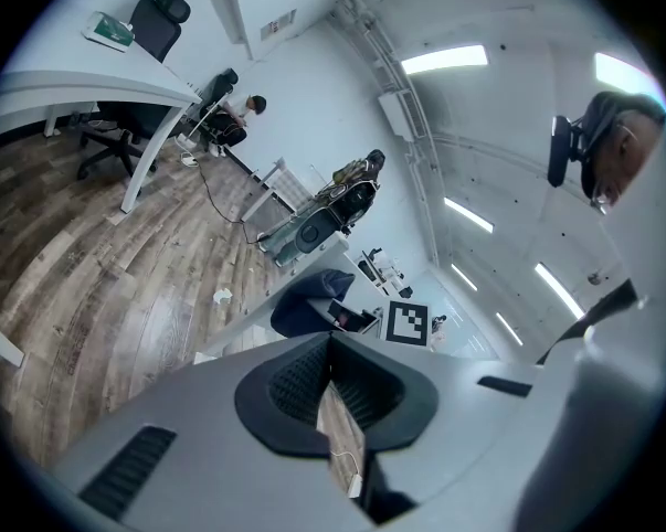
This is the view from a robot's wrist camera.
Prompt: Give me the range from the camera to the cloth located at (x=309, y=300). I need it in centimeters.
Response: I'd estimate 25 centimeters.

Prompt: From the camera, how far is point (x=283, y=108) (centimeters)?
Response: Approximately 210 centimeters.

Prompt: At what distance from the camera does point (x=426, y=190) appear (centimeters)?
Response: The depth is 369 centimeters.

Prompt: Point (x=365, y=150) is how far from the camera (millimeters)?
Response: The camera is 3009 millimeters from point (x=365, y=150).

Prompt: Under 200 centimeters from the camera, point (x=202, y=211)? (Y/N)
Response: Y

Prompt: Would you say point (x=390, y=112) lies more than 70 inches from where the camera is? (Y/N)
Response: Y

